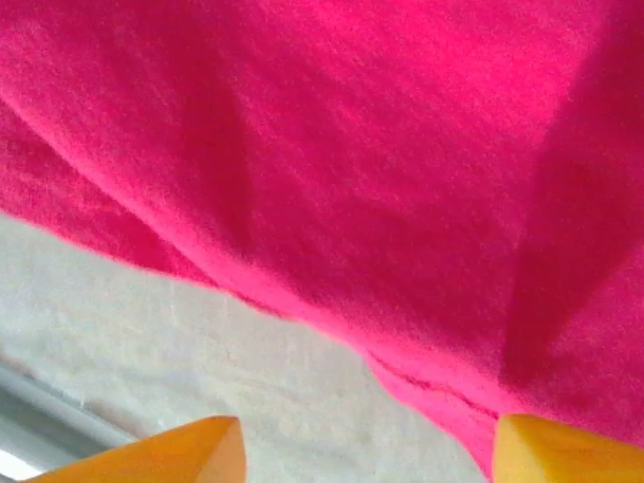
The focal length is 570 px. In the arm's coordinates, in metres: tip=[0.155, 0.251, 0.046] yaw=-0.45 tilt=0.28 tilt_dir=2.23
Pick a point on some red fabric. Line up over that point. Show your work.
Red fabric: pixel (495, 135)
Going straight down, the gripper lands at: (399, 358)
Gap right in the picture ≈ 0.017 m
Gap up in the picture ≈ 0.046 m
Picture right, in the arm's axes = (cos(yaw), sin(yaw)) = (cos(-0.45), sin(-0.45)) = (0.900, -0.435)
Picture up, in the arm's axes = (-sin(yaw), cos(yaw)) = (0.435, 0.900)
Move = gap right × picture right + gap up × picture up = 0.017 × (0.900, -0.435) + 0.046 × (0.435, 0.900) = (0.035, 0.034) m
Goal = tip + move = (0.155, 0.251) + (0.035, 0.034) = (0.190, 0.285) m
Distance to move = √(0.035² + 0.034²) = 0.049 m
Lined up to begin with (within 0.02 m)? 0.049 ≥ 0.02, so no
